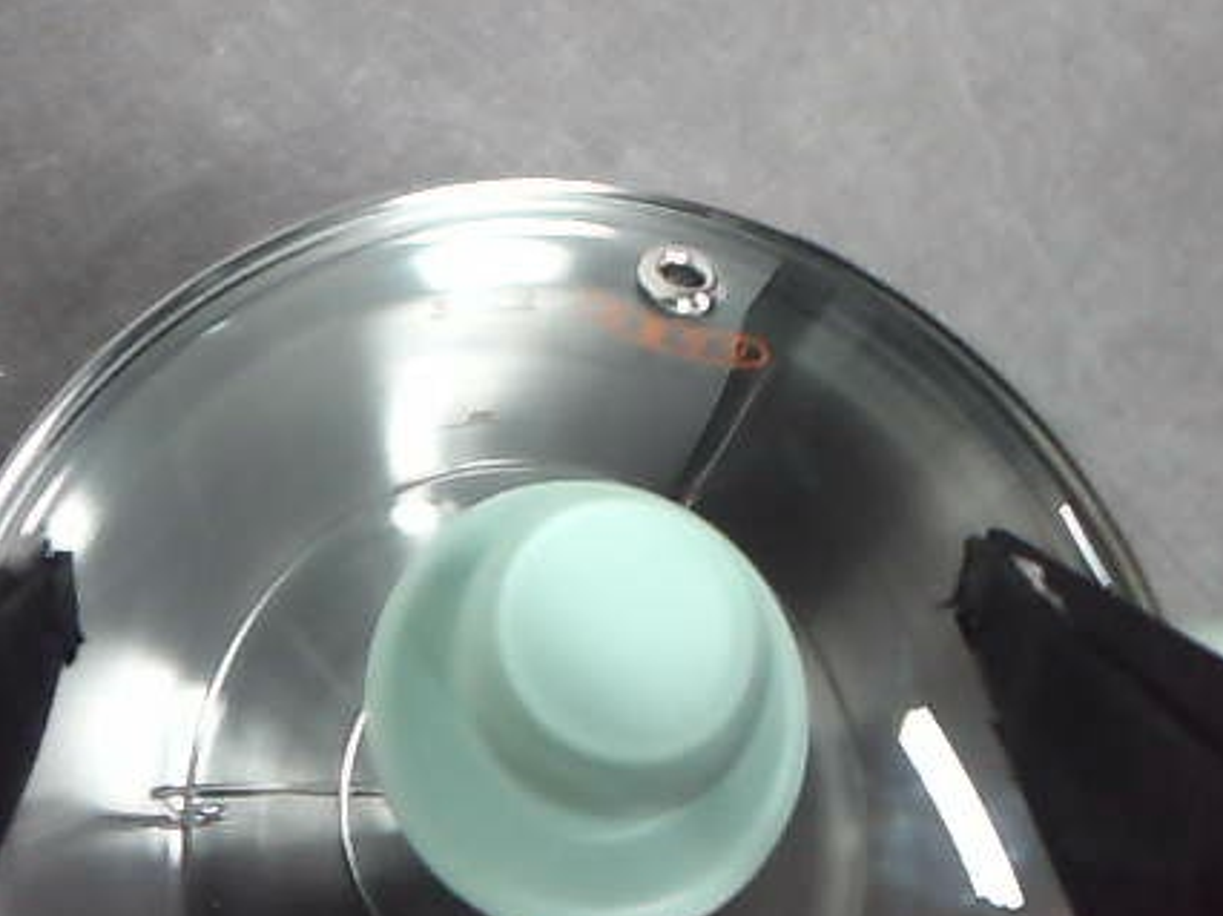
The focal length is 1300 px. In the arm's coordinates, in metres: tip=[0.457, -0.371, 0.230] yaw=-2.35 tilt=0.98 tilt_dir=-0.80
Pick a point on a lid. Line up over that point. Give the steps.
Lid: pixel (432, 351)
Where the gripper would land: (528, 604)
Error right in the picture ≈ -0.013 m
Error up in the picture ≈ 0.062 m
Picture right, in the arm's axes = (cos(yaw), sin(yaw)) = (cos(-2.35), sin(-2.35)) = (-0.703, -0.711)
Picture up, in the arm's axes = (-sin(yaw), cos(yaw)) = (0.711, -0.703)
Move = error right * picture right + error up * picture up = -0.013 * (-0.703, -0.711) + 0.062 * (0.711, -0.703) = (0.053, -0.034) m
Goal = tip + move = (0.457, -0.371) + (0.053, -0.034) = (0.510, -0.405) m
Length of the move = sqrt(0.053^2 + (-0.034)^2) = 0.063 m
Already lined up (within 0.02 m)? 0.063 >= 0.02, so no
